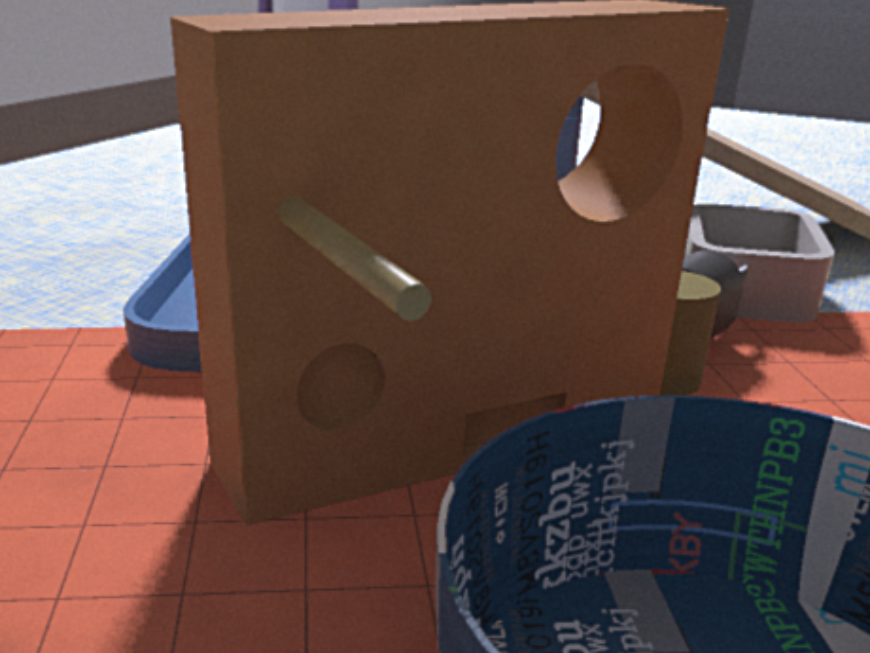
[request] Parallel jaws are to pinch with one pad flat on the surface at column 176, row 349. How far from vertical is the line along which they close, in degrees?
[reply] 90
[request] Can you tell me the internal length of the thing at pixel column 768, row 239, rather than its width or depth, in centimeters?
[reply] 6.6
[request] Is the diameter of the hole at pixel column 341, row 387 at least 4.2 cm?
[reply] no
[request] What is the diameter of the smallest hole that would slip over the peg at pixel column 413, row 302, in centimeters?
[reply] 0.7
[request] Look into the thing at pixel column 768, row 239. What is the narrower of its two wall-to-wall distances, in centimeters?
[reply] 4.6
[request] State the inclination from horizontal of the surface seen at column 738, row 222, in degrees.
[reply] 90
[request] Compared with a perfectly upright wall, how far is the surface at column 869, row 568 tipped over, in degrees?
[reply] 8
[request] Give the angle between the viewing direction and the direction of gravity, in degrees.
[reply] 67
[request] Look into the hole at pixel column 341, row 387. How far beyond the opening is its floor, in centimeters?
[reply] 0.5
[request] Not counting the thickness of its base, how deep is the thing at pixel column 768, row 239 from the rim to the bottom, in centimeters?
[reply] 2.3
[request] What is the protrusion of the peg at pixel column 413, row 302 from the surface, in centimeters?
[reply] 6.4
